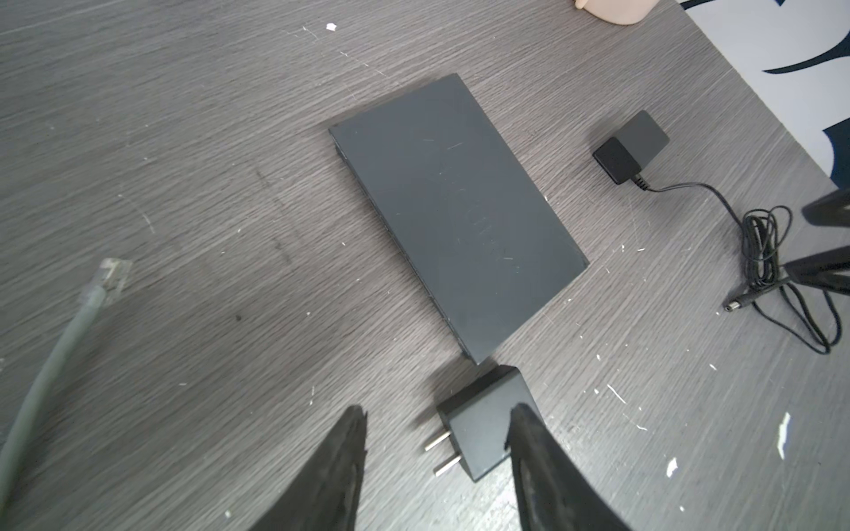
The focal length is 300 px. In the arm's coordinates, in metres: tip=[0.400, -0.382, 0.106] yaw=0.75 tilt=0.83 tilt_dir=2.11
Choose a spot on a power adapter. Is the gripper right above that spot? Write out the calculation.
Power adapter: pixel (473, 412)
Where the gripper would land: (400, 397)
Gap right in the image ≈ 0.036 m
Gap up in the image ≈ -0.005 m
Image right, in the arm's axes = (cos(yaw), sin(yaw)) = (cos(0.75), sin(0.75)) = (0.732, 0.682)
Image up, in the arm's axes = (-sin(yaw), cos(yaw)) = (-0.682, 0.732)
Move = gap right × image right + gap up × image up = 0.036 × (0.732, 0.682) + (-0.005) × (-0.682, 0.732) = (0.030, 0.021) m
Target = tip + move = (0.400, -0.382) + (0.030, 0.021) = (0.430, -0.361) m
Length of the move = √(0.030² + 0.021²) = 0.037 m
Lined up (within 0.02 m)? 0.037 ≥ 0.02, so no
